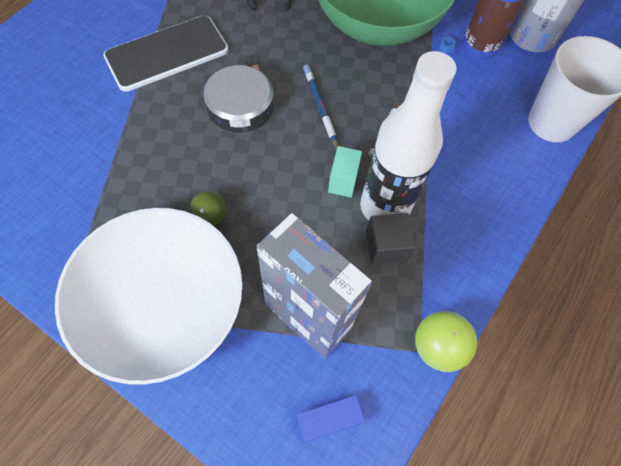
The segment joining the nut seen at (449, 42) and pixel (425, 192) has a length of 0.242 m.
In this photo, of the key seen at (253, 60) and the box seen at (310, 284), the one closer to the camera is the box.
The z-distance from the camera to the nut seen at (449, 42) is 0.710 m.
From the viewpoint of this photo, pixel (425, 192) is 0.614 m away.
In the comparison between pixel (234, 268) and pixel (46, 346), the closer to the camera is pixel (234, 268).
